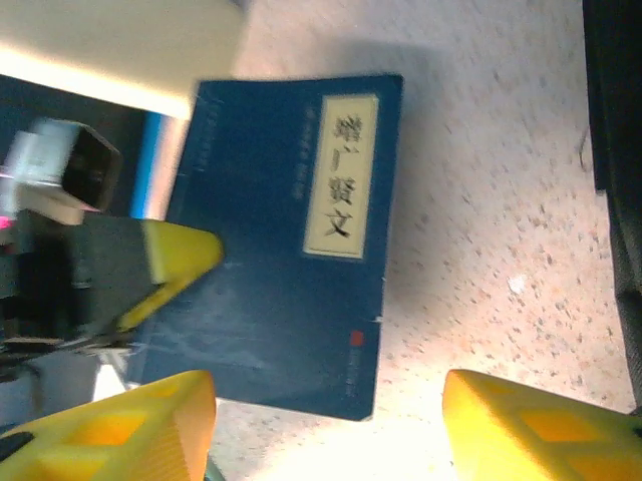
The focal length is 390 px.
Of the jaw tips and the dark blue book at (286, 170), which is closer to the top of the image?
The dark blue book at (286, 170) is closer to the top edge than the jaw tips.

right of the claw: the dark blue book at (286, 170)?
No.

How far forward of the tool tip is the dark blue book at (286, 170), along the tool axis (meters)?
About 0.147 meters, forward only.

